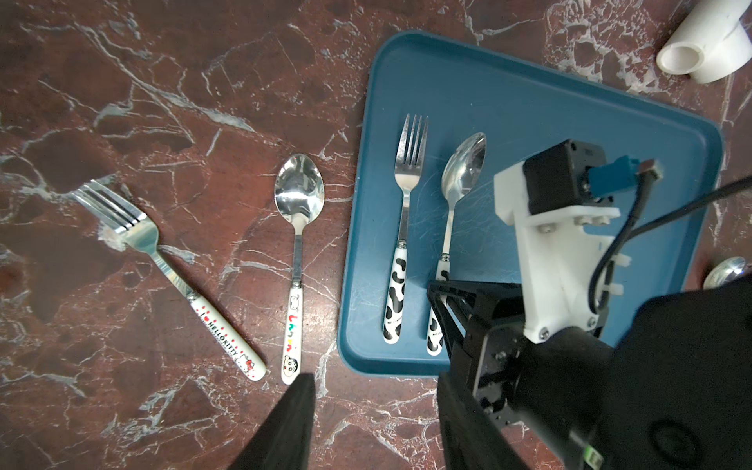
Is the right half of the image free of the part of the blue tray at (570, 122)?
no
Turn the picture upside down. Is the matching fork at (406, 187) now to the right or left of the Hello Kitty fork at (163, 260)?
left
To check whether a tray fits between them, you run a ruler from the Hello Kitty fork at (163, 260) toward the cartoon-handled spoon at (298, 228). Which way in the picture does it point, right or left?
right
